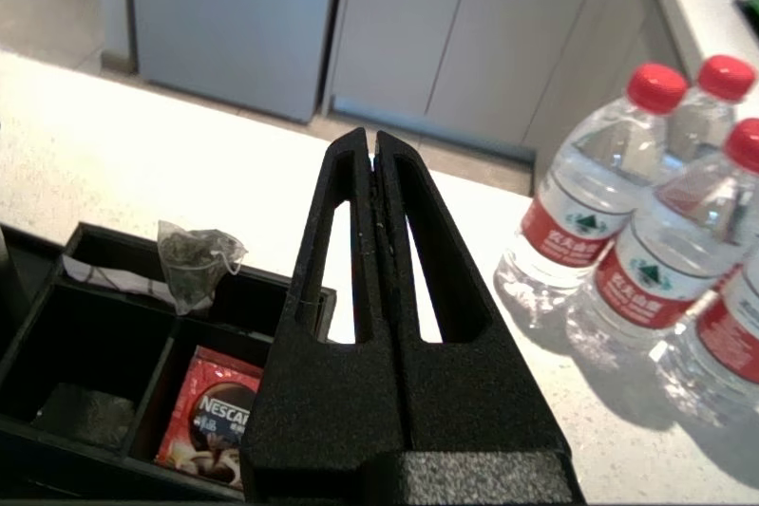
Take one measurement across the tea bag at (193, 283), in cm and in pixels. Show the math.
Actual size ≈ 4.5 cm
Edges: (189, 312), (203, 230)
Apparent size = √((203 − 189)² + (312 − 230)²) = 83 px
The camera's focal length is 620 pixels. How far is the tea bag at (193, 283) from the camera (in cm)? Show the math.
Distance from the camera = focal length × actual size / apparent size = 620 × 4.5 / 83 = 33.6 cm
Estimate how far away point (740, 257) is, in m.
0.372
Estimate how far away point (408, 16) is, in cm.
181.4
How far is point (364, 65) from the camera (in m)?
1.972
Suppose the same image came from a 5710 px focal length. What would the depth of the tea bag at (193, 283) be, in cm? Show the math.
Distance from the camera = focal length × actual size / apparent size = 5710 × 4.5 / 83 = 309.6 cm
